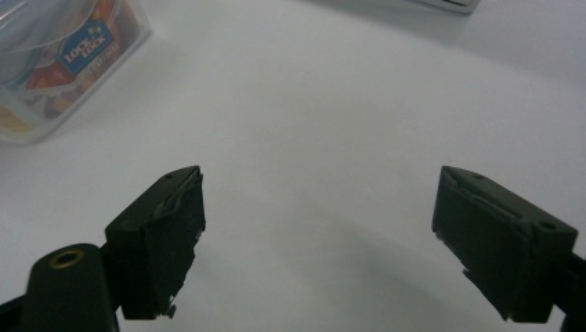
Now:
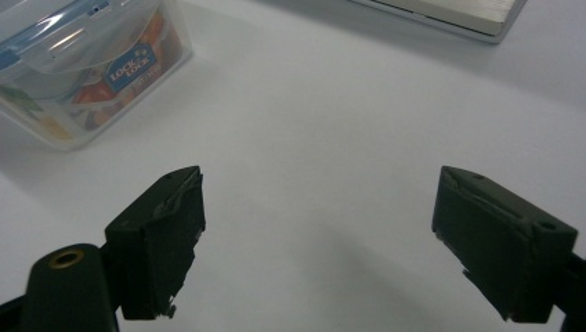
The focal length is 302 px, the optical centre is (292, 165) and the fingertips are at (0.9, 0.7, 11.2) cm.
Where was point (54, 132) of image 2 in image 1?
[8, 123]
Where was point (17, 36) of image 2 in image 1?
out of view
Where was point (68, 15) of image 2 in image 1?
out of view
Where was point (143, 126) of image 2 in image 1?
[106, 111]
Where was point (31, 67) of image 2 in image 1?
out of view
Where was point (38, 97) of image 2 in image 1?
out of view
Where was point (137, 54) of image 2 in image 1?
[91, 32]
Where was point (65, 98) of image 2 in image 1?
[17, 84]
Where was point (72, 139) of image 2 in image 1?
[30, 130]
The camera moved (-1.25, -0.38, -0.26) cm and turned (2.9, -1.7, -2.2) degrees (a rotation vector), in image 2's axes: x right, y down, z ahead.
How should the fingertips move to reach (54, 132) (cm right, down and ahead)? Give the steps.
Same point in image 1: (8, 123)
Lens distortion: small
With the camera's turn undone = (8, 123) rotated by (-2.9, 1.7, 2.2) degrees = (28, 129)
Disparity in x = 28 − 54 = -26 px
Pixels from centre = 28 − 292 = -264 px
Depth = (focal length × move right − pixels from centre × move ahead) / disparity = (302 × (-1.25) − (-264) × (-0.26)) / (-26) = (-377.5 − 68.64) / (-26) = -446.14 / (-26) = 17.2 cm
Right of the camera = (x − centre x) × depth / focal length = (54 − 292) × 17.2 / 302 = -13.6 cm
Down from the camera = (y − centre y) × depth / focal length = (132 − 165) × 17.2 / 302 = -1.9 cm
From the fingertips = (right, down, depth) − fingertips = (-13.6, -1.9, 17.2) − (0.9, 0.7, 11.2) = (-14.5, -2.6, 6.0) cm
If I closed now, would that point be between the fingertips? no
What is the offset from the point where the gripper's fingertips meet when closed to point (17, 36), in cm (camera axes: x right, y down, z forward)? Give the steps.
Same point in image 1: out of view, so can't triangulate
Estimated depth ≈ 13.2 cm
Right of the camera = (x − centre x) × depth / focal length = (17 − 292) × 13.2 / 302 = -12.0 cm
Down from the camera = (y − centre y) × depth / focal length = (36 − 165) × 13.2 / 302 = -5.6 cm
From the fingertips = (right, down, depth) − fingertips = (-12.0, -5.6, 13.2) − (0.9, 0.7, 11.2) = (-12.9, -6.3, 2.0) cm
If I closed now, would that point be between the fingertips? no
